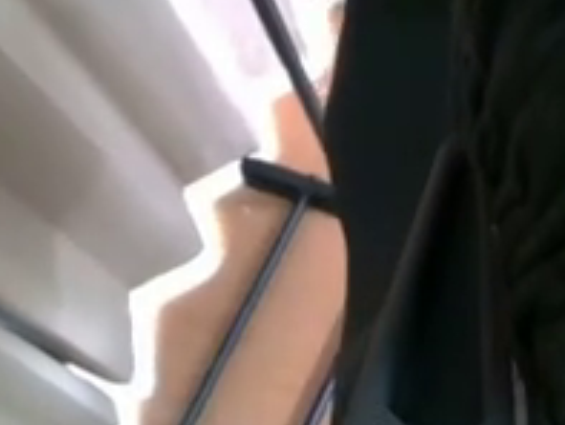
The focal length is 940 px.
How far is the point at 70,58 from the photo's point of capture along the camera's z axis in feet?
3.817

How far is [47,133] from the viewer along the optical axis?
1094 mm

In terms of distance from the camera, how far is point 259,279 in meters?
1.424

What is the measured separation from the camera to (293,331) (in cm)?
138.0

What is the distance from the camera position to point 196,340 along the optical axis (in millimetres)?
1421

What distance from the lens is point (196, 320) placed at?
1.435 meters

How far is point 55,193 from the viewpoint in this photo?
1.186 metres
